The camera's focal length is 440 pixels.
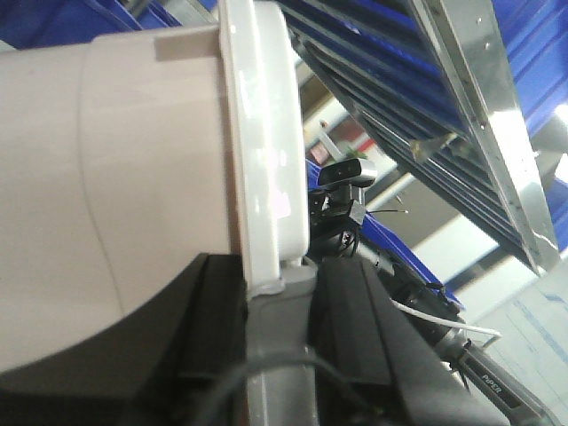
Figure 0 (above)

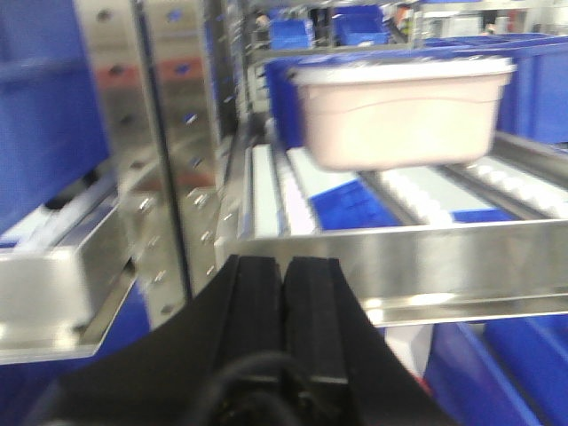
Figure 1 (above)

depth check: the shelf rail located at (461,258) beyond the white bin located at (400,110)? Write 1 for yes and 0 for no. 0
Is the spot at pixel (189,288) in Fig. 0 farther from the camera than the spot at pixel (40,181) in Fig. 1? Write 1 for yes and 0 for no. 0
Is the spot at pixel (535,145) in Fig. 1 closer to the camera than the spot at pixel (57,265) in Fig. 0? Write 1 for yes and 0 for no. 0
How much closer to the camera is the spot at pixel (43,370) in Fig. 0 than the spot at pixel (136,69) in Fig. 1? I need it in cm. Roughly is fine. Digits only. 36
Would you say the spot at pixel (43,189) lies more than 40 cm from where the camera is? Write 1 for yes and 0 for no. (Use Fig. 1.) 1
